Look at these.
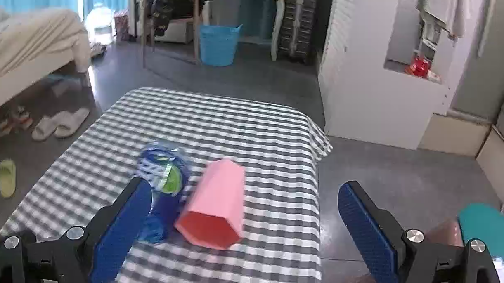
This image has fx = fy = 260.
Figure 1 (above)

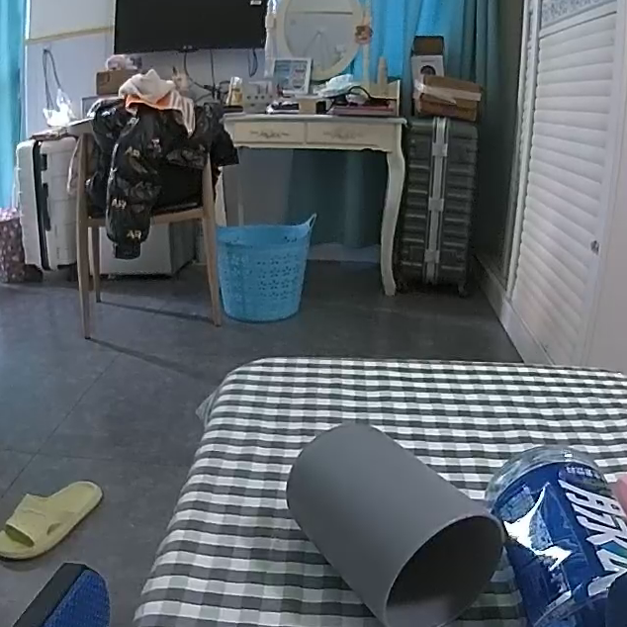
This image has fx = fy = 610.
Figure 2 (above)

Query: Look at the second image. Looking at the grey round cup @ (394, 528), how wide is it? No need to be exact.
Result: 67mm
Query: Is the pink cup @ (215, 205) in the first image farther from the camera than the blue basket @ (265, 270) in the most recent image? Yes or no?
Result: no
